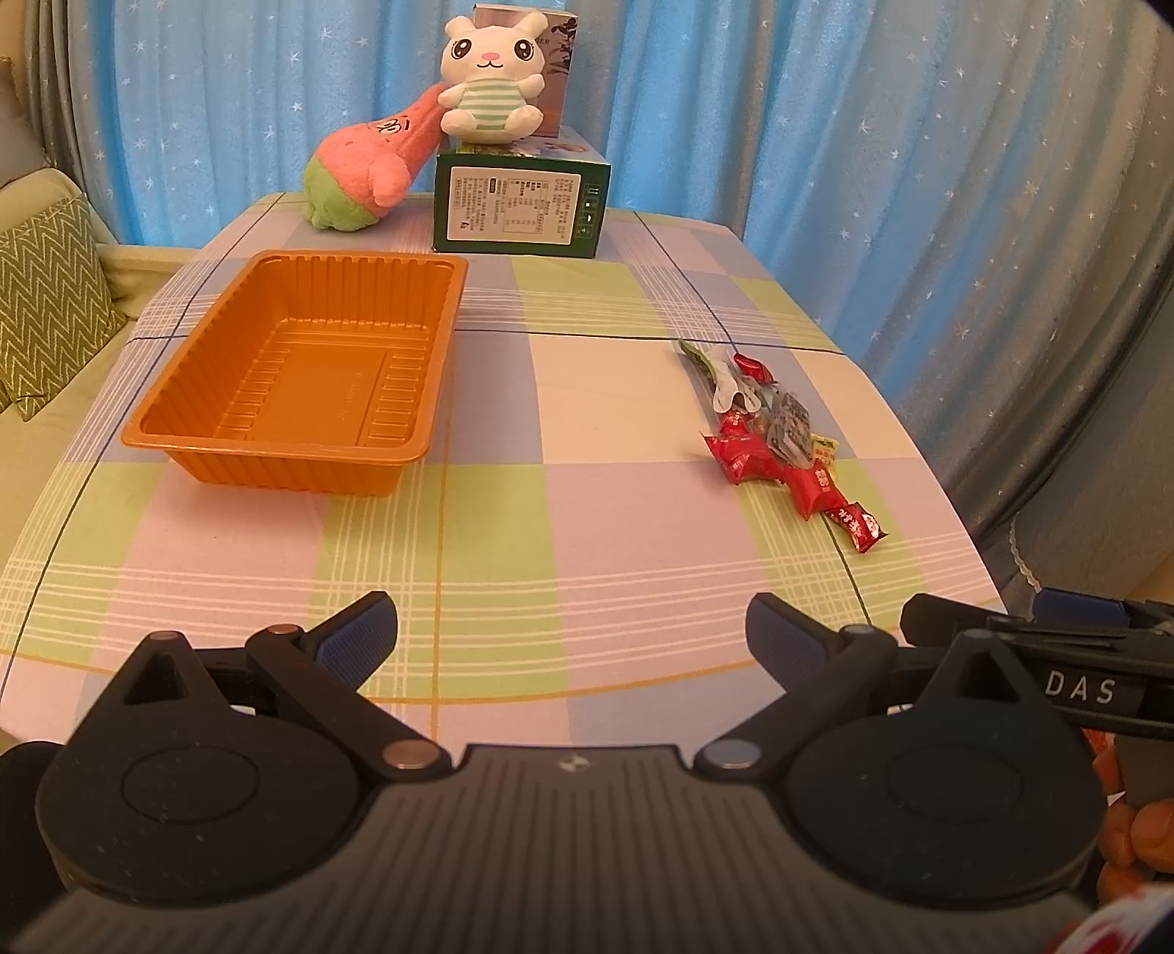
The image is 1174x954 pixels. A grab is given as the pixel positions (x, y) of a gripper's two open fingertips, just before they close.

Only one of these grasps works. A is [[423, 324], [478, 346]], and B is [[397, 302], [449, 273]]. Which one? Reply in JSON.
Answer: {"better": "B", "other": "off_balance"}

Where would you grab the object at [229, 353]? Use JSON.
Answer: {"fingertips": [[415, 335], [484, 335]]}

